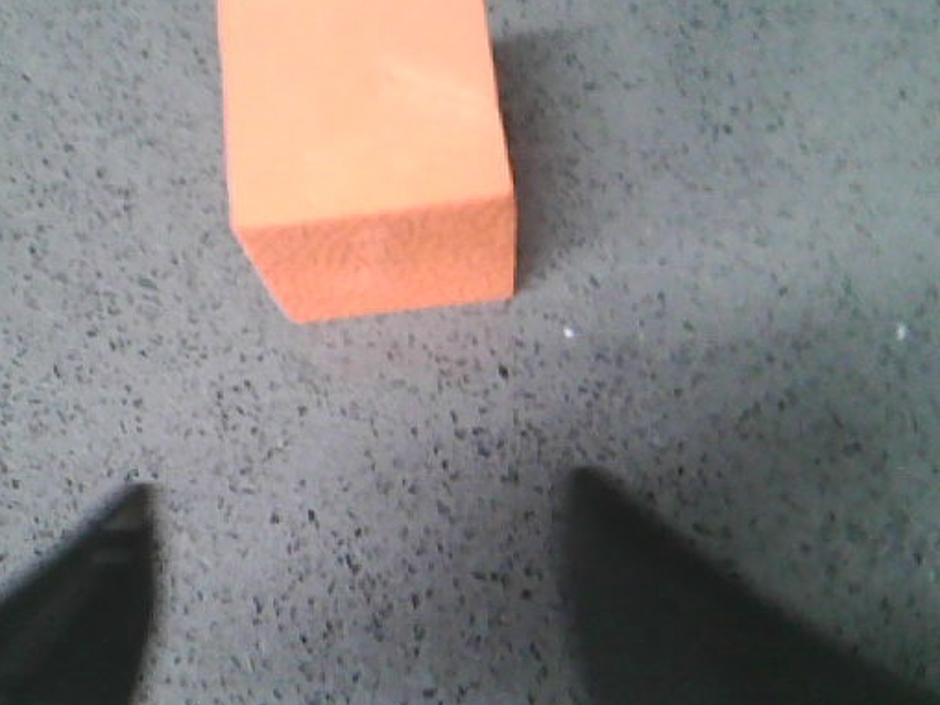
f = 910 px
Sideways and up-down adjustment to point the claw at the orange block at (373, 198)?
left: 0.0 centimeters; up: 2.4 centimeters

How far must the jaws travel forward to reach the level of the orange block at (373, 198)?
8.3 centimeters

